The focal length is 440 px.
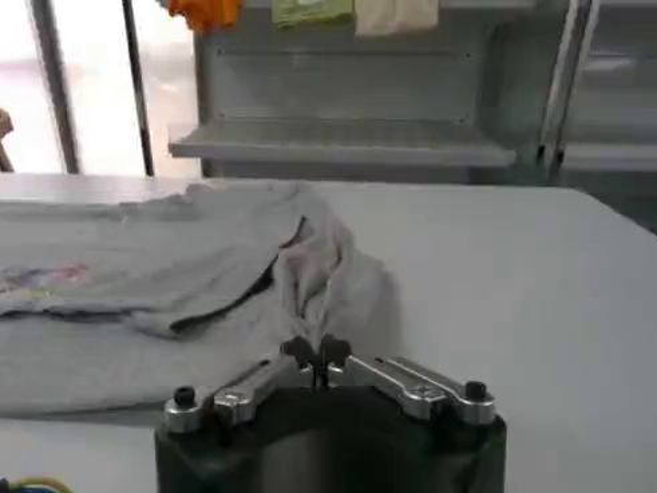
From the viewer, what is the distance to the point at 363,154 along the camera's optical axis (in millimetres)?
1164

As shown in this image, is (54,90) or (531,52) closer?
(531,52)

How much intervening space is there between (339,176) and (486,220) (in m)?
1.03

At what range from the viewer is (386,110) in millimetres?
1487

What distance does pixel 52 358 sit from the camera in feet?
0.88

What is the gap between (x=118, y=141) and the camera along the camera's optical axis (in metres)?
1.83

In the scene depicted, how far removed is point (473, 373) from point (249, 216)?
289 mm

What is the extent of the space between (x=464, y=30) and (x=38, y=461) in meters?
1.50

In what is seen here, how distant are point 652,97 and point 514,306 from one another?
147.8 centimetres

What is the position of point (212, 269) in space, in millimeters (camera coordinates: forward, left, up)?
(365, 98, -20)

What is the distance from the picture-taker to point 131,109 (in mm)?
1765

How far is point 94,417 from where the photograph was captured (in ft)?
0.76

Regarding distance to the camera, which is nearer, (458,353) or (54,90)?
(458,353)

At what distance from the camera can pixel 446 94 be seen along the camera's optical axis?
1.45 metres

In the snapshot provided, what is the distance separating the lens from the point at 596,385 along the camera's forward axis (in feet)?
0.89

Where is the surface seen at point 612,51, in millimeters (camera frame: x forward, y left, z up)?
(1384, -854, 586)

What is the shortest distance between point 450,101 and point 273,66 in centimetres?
58.4

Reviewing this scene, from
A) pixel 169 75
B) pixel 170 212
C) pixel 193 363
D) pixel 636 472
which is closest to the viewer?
pixel 636 472

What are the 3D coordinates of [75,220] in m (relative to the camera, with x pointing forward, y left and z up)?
(0.490, 0.289, 0.030)

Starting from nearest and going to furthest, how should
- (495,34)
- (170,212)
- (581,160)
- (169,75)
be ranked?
(170,212)
(581,160)
(495,34)
(169,75)

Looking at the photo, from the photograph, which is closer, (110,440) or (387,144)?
(110,440)

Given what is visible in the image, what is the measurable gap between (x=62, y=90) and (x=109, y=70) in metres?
0.23

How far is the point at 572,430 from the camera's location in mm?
236
